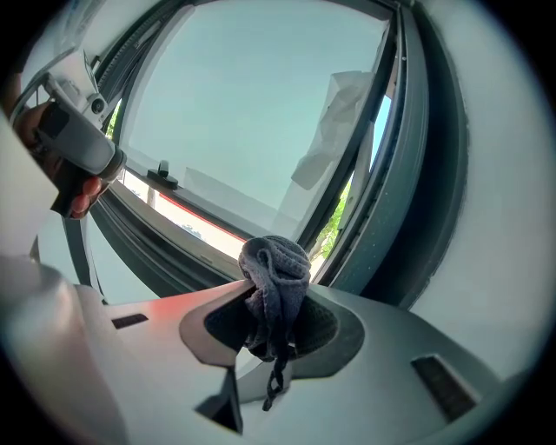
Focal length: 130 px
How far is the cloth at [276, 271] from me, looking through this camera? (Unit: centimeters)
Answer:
approx. 8.7 centimeters
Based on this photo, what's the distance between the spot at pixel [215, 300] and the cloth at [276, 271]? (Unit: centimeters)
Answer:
approx. 4.3 centimeters
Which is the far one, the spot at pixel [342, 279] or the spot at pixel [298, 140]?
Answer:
the spot at pixel [298, 140]
